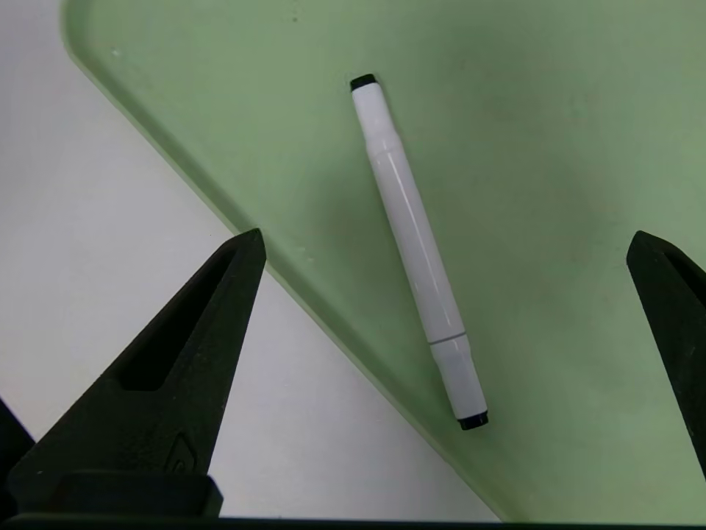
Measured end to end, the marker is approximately 6 inches.
